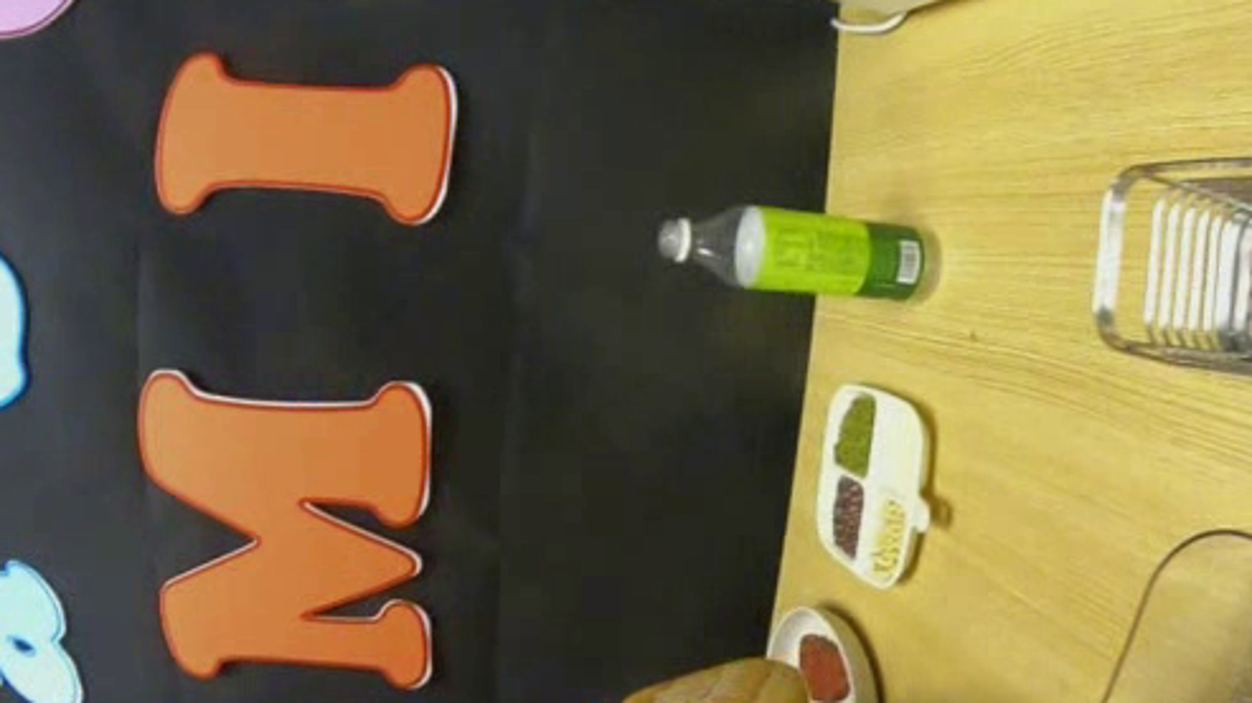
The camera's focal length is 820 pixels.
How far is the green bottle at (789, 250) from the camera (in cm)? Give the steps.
Physical span ≈ 19.9 cm
Edge pixels: (658, 236), (928, 266)
Apparent span = √((928 - 658)² + (266 - 236)²) = 272 px
Depth = focal length · physical span / apparent span = 820 · 19.9 / 272 = 60.0 cm
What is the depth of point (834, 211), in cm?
78.3
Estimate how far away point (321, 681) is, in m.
0.791
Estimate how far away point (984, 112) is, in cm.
52.3
